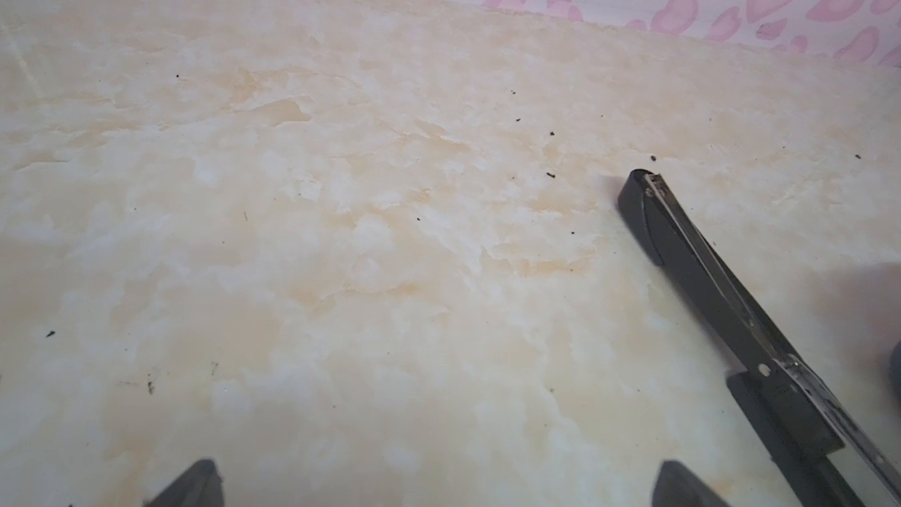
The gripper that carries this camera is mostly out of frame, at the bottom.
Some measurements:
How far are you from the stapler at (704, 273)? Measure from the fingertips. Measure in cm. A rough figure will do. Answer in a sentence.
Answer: The straight-line distance between the gripper tips and the stapler at (704, 273) is 24 centimetres.
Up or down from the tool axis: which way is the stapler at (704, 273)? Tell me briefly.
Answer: It's down in the gripper's frame.
